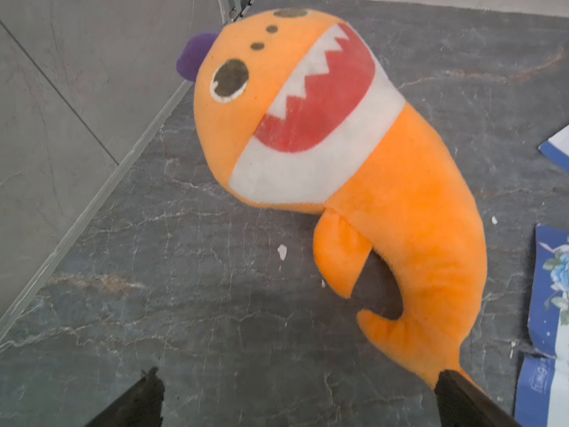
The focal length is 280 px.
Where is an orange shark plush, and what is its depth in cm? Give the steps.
Pixel: (315, 140)
Endpoints: (224, 28), (468, 332)
Apparent span = √((468 - 224)² + (332 - 28)²) = 390 px
Physical span ≈ 20.0 cm
Depth = focal length × physical span / apparent span = 280 × 20.0 / 390 = 14.4 cm
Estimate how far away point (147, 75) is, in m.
0.304
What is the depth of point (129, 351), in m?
0.164
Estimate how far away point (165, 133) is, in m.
0.253
